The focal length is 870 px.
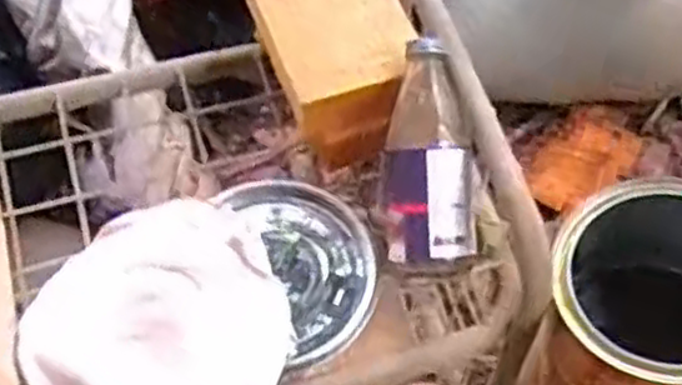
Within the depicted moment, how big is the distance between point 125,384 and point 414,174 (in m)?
0.244

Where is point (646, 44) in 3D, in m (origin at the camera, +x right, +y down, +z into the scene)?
(0.648, -0.316, 1.819)

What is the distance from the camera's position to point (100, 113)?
0.759 meters

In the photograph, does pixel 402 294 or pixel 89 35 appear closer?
pixel 402 294

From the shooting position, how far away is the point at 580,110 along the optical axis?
189.9 centimetres

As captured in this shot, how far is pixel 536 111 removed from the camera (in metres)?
1.920

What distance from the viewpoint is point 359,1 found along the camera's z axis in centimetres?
69.0

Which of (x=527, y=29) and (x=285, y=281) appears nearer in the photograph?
(x=285, y=281)

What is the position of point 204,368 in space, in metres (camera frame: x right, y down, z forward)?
(-0.093, 0.120, 0.600)

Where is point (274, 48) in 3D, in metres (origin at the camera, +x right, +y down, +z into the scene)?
(-0.052, -0.114, 0.711)

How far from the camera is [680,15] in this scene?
5.828 ft

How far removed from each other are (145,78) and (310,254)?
230 mm

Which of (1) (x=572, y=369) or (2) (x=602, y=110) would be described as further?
(2) (x=602, y=110)

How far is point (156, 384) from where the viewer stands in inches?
23.41

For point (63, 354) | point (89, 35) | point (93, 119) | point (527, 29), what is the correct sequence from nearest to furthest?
1. point (63, 354)
2. point (93, 119)
3. point (89, 35)
4. point (527, 29)

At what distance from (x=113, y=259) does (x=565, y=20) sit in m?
1.439

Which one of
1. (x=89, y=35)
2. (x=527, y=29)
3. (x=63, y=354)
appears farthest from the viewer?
(x=527, y=29)

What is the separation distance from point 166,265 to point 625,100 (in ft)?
4.819

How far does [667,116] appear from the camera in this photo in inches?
73.69

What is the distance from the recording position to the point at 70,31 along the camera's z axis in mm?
1665

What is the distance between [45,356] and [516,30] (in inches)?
58.14

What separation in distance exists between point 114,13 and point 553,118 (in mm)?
931

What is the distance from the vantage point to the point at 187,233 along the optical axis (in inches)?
25.66
